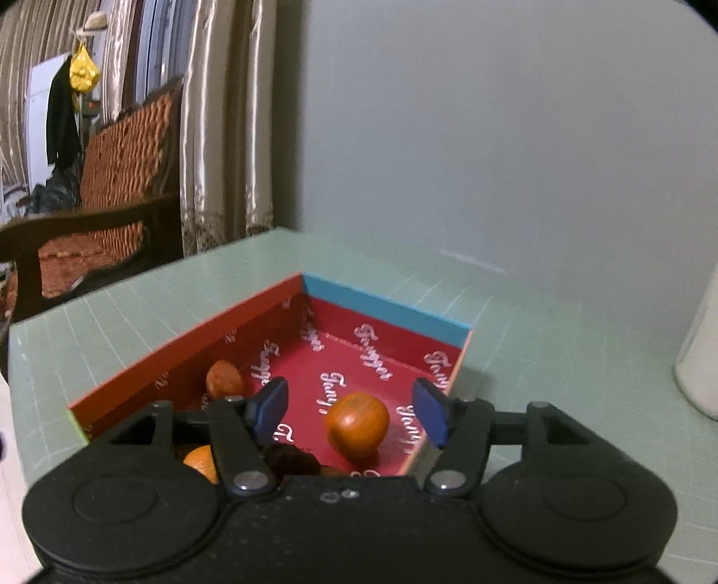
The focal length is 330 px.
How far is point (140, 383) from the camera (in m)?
0.185
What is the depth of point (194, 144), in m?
0.568
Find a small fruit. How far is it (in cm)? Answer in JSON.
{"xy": [357, 420], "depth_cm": 18.6}
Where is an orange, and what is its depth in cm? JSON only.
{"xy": [198, 459], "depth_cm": 15.0}
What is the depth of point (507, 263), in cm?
45.3
